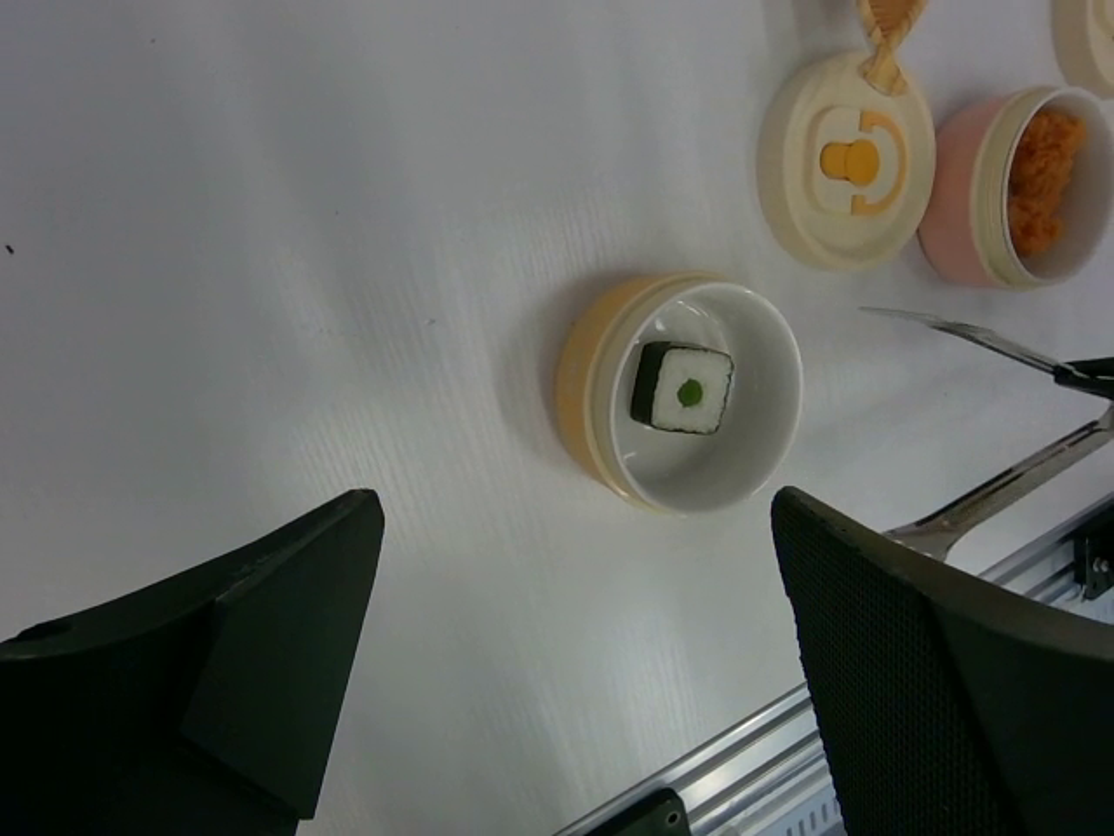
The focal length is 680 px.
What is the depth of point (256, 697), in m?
0.094
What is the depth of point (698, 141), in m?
0.344
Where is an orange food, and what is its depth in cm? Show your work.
Pixel: (1053, 138)
Edge pixels: (1022, 256), (1058, 111)
Size in pixels = √((1058 − 1022)² + (256 − 111)²) = 149 px
Physical size ≈ 8.4 cm
Distance = focal length × physical size / size in pixels = 680 × 8.4 / 149 = 38.3 cm
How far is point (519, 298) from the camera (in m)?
0.319
